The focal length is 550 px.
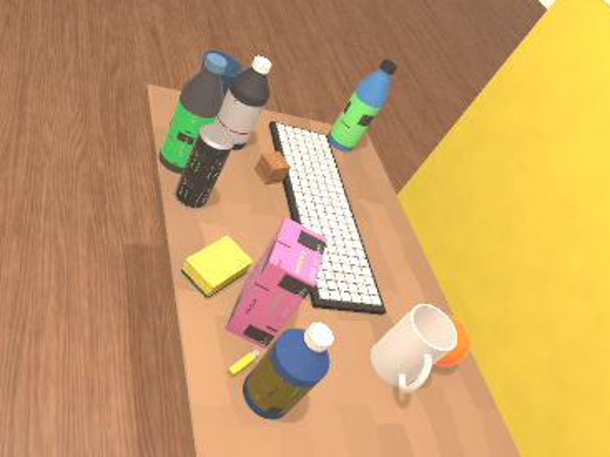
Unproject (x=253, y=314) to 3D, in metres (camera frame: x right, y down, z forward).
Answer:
(-0.067, 0.112, 0.711)

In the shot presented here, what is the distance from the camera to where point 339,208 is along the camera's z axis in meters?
1.01

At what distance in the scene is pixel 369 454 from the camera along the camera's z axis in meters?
0.72

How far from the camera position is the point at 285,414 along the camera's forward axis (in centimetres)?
69.3

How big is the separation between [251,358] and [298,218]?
298 millimetres

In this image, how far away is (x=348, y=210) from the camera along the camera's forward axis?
40.06 inches

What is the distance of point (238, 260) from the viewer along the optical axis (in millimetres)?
795

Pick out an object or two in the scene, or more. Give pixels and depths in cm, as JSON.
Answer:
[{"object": "bottle", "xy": [361, 108], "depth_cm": 110.2}, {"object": "can", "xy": [203, 165], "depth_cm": 80.1}]

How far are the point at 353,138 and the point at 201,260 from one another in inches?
20.07

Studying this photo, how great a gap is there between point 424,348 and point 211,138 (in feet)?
1.35

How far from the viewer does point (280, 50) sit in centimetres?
277.9

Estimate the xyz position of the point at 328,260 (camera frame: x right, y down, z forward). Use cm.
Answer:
(3.7, 5.2, 90.4)

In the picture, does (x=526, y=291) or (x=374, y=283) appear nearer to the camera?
(x=374, y=283)

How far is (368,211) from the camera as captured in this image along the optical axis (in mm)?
1072

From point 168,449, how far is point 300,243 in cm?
80.3

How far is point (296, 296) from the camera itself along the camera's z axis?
67.3 cm

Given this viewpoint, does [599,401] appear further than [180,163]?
Yes
